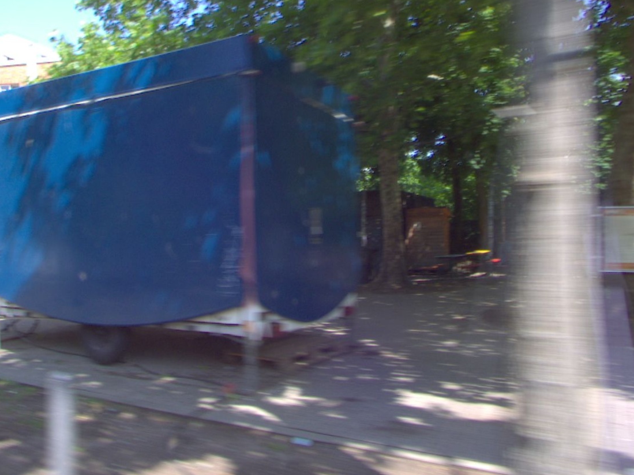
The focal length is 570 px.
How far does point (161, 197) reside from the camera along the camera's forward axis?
5217 mm

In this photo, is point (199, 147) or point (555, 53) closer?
point (555, 53)

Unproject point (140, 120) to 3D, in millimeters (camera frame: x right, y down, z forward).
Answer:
(-1701, -1084, 5315)

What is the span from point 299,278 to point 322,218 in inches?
31.7

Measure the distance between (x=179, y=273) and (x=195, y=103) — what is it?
1.50 m

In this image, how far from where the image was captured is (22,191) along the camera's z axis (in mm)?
6060

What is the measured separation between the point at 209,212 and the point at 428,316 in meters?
5.50

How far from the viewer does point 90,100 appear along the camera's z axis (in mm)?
5590

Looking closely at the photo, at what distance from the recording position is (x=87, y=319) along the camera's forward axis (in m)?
5.61

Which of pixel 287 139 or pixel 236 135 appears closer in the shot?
pixel 236 135

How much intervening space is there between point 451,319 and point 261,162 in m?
5.44

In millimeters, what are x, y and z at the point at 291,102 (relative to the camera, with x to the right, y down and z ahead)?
(-256, -1250, 5492)

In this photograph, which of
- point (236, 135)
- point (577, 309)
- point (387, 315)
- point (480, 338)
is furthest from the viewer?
point (387, 315)

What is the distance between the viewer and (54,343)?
23.3ft

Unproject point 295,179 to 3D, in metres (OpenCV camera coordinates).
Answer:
(-0.22, -0.53, 5.45)

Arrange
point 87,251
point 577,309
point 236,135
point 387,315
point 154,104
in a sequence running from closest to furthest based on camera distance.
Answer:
point 577,309 → point 236,135 → point 154,104 → point 87,251 → point 387,315

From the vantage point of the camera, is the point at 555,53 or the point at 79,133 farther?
the point at 79,133

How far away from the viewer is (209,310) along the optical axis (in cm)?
495

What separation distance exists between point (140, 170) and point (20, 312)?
2446 millimetres

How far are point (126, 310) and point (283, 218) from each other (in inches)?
69.6

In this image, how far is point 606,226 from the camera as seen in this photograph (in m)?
2.48

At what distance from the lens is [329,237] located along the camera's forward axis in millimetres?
6204

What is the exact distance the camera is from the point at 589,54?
2214mm
